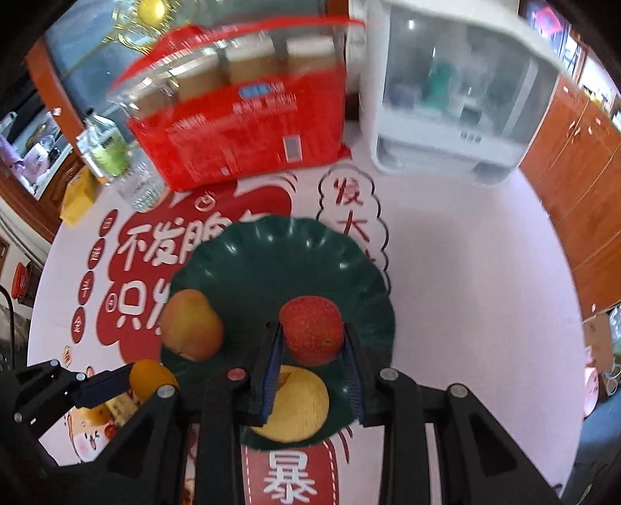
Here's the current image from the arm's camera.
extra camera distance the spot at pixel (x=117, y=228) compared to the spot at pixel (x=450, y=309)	0.09 m
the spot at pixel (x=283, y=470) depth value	0.17 m
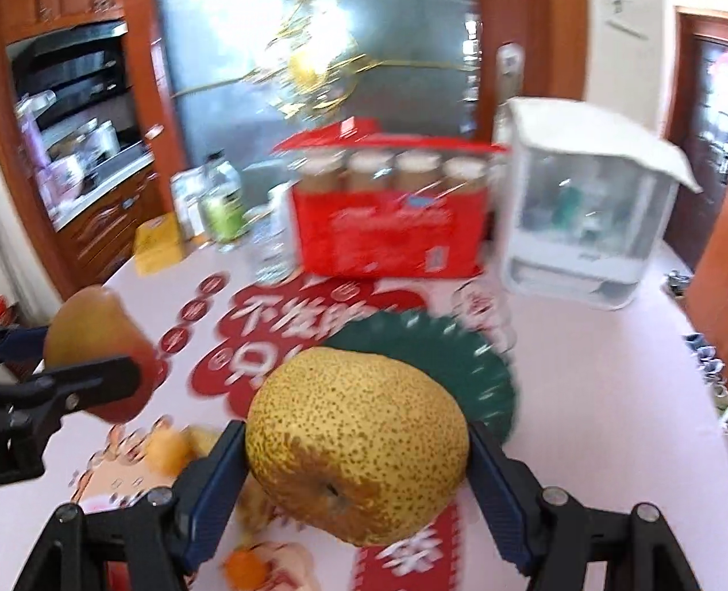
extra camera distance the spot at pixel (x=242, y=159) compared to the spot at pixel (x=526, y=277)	0.15 m
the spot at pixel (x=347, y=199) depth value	0.47 m
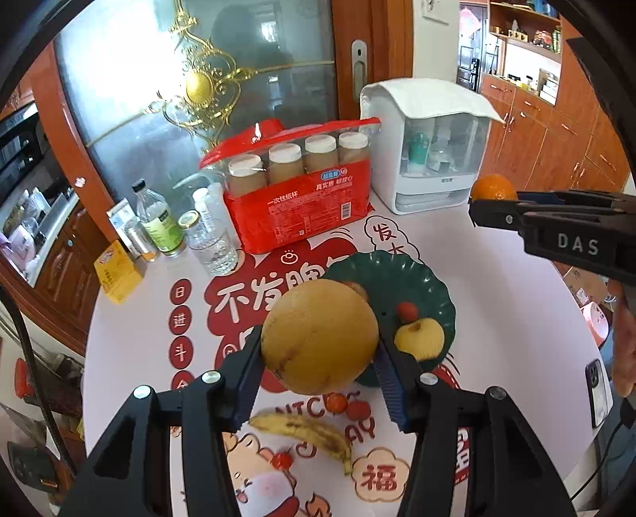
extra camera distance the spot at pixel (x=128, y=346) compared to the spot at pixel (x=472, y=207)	0.24 m
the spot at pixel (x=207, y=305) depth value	0.42 m
